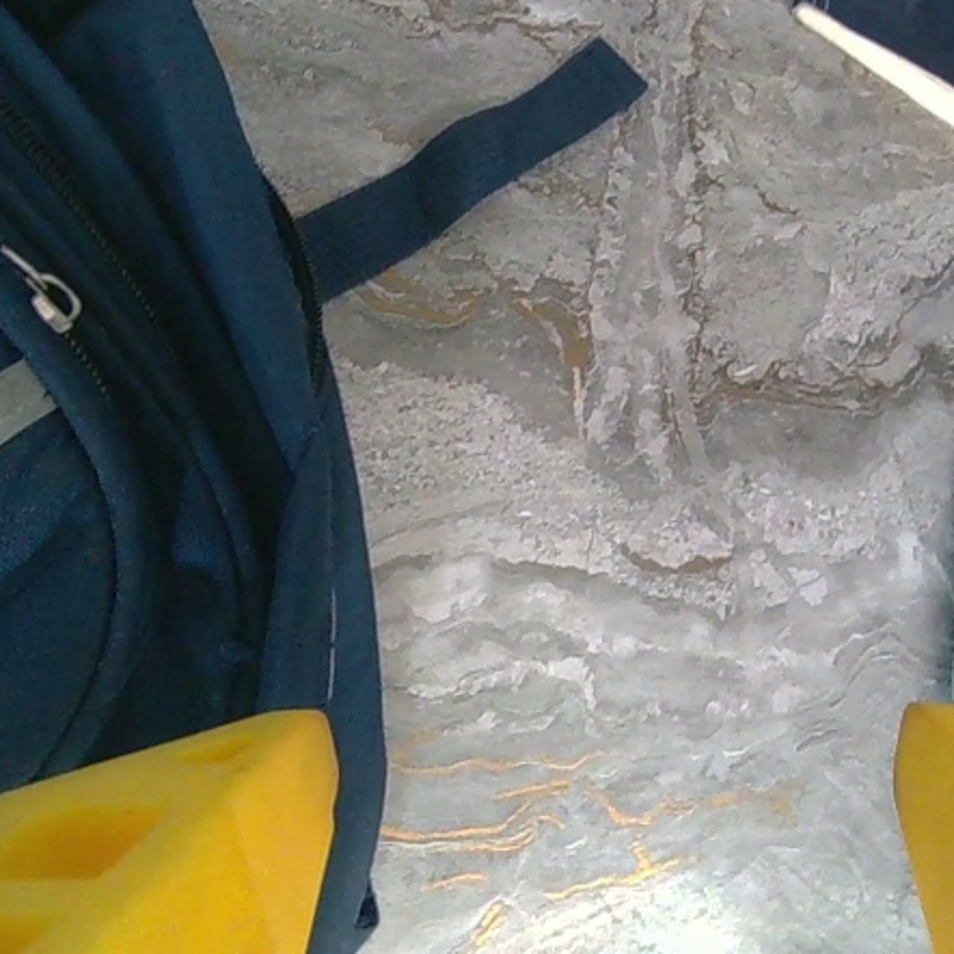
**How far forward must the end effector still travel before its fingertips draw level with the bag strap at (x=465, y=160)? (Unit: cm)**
About 19.5 centimeters

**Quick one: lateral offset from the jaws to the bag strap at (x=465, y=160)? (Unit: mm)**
44 millimeters to the left

